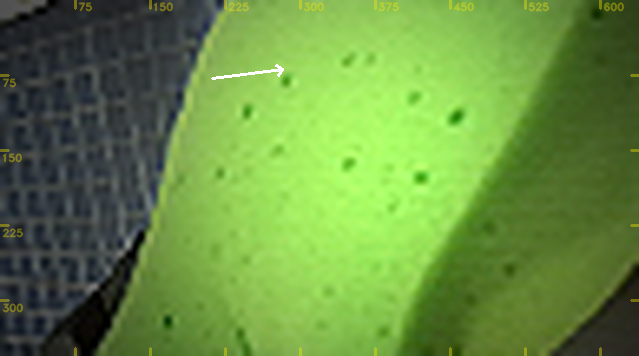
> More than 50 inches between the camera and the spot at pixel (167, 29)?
no
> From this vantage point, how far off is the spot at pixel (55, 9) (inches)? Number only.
30
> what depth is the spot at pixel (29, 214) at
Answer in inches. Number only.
34
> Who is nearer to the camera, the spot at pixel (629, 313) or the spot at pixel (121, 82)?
spot at pixel (629, 313)
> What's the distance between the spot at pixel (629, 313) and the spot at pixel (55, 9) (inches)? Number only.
30
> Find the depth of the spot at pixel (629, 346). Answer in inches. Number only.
10
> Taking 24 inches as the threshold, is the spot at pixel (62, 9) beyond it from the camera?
yes
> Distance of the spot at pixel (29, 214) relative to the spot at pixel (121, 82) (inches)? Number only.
12
